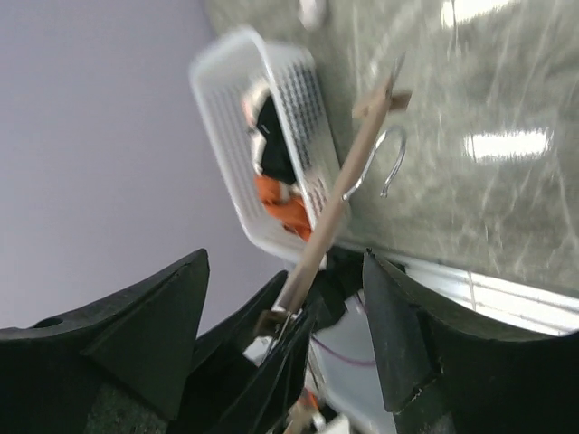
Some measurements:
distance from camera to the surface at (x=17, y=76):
57.6 cm
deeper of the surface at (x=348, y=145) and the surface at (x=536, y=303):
The surface at (x=348, y=145)
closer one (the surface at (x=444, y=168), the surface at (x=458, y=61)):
The surface at (x=458, y=61)
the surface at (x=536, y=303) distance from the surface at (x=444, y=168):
18.2 cm
